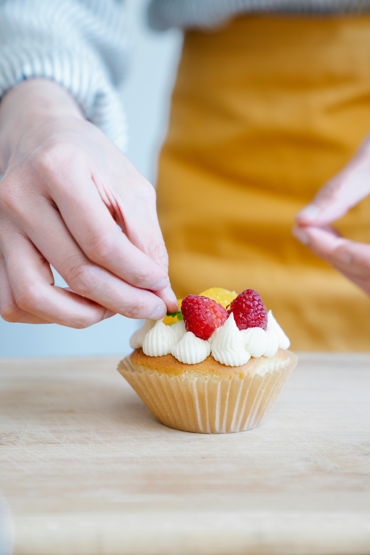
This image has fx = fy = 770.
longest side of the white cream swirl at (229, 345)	2.0cm
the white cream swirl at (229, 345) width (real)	1.3cm
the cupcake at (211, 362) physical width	6.6cm
